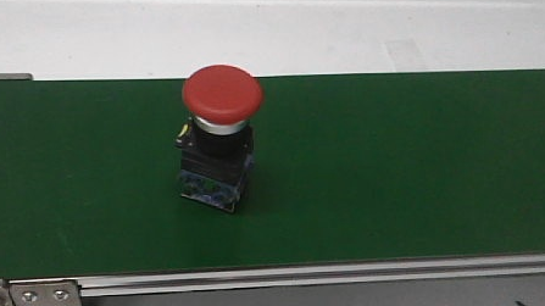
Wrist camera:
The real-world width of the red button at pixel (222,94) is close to 0.036 metres.
